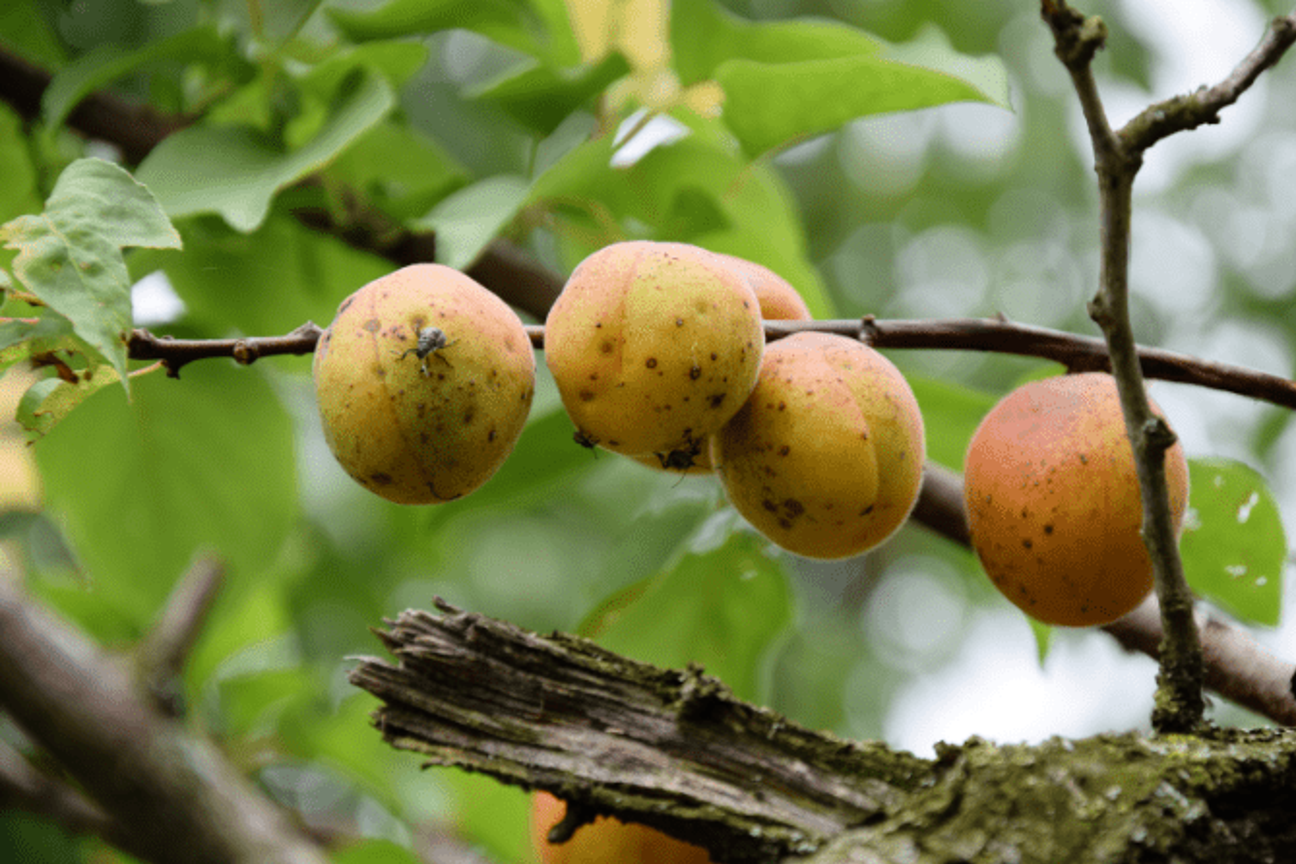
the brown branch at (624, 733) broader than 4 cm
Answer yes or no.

no

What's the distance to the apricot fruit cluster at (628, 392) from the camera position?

31 cm

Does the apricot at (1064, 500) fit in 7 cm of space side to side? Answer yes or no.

yes

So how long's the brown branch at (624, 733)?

9 cm

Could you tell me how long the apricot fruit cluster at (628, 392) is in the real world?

11 cm

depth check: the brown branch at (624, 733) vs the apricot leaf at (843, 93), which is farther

the apricot leaf

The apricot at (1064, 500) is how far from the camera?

33 cm

